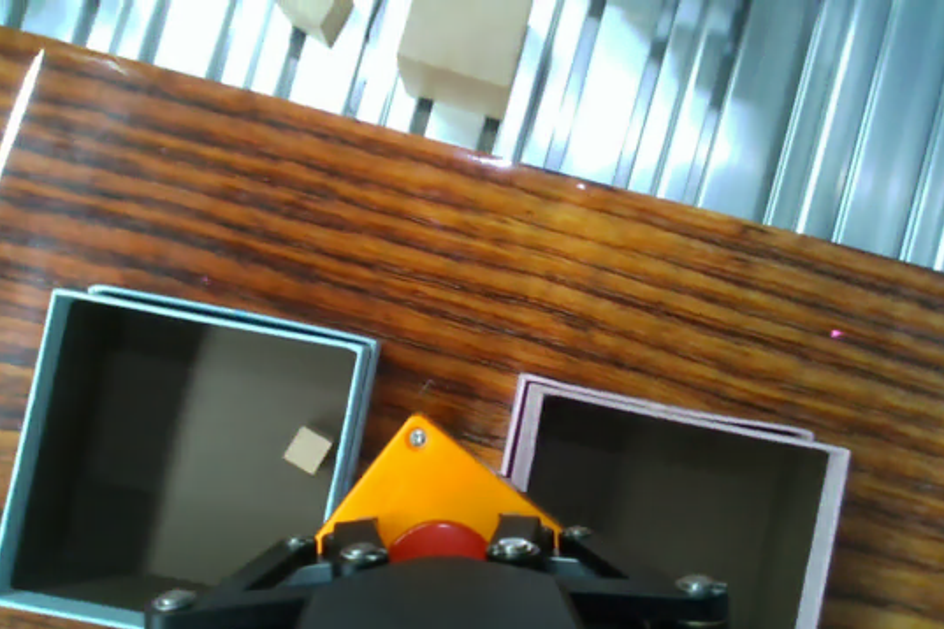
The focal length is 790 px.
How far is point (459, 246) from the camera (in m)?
0.45
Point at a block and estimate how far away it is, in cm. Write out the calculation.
Pixel: (464, 34)
Endpoints: (405, 32), (517, 60)
Apparent size = √((517 − 405)² + (60 − 32)²) = 115 px
Physical size ≈ 5.9 cm
Distance from the camera = focal length × physical size / apparent size = 790 × 5.9 / 115 = 40.5 cm
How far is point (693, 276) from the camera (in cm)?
44.9
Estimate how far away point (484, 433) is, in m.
0.45
